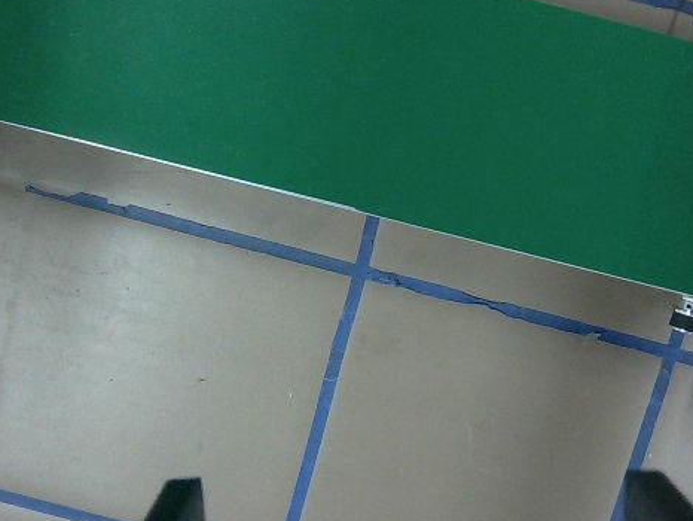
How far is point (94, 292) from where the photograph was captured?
513 millimetres

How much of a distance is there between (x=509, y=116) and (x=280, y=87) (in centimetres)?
14.1

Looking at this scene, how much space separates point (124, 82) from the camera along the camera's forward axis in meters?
0.420

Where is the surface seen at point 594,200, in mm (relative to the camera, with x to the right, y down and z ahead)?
(152, -37, 421)

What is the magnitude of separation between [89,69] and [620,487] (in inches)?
18.72

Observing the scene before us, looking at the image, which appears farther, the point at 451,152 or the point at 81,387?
the point at 81,387

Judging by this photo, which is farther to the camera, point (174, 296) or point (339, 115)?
point (174, 296)

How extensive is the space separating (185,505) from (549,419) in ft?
1.408

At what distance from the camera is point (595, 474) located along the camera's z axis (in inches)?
20.54

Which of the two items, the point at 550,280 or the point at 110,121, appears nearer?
the point at 110,121

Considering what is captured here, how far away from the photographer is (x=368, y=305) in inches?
19.99

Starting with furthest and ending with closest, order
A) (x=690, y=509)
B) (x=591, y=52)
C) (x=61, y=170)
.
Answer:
(x=61, y=170) > (x=591, y=52) > (x=690, y=509)

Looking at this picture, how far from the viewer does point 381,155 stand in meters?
0.420

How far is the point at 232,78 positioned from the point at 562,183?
212 millimetres

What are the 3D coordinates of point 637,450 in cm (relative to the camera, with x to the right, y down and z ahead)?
(21.8, 14.2, 51.8)

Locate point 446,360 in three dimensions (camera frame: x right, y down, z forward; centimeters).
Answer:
(7.4, 7.4, 51.2)

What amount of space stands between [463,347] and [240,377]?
0.549 ft

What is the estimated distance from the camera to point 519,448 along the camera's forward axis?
521 millimetres

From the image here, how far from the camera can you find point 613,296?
0.500m

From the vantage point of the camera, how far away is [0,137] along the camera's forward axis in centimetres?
49.7

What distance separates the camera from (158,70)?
0.419m

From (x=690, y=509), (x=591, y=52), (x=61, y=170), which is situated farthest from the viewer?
(x=61, y=170)

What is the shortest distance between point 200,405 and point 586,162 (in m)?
0.325
